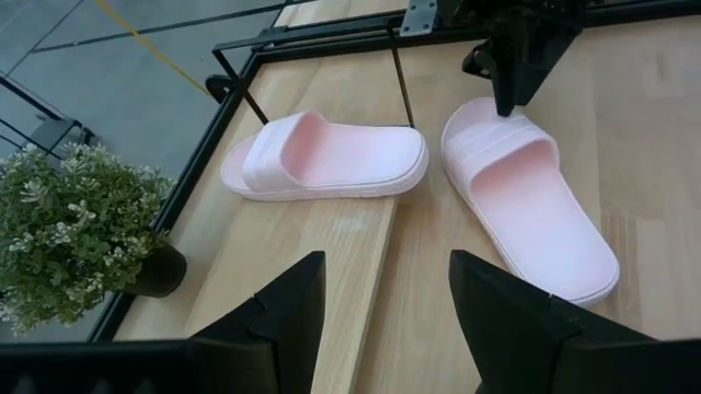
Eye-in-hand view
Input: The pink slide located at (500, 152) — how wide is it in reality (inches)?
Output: 3.5 in.
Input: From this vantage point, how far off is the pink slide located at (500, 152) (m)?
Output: 0.344 m.
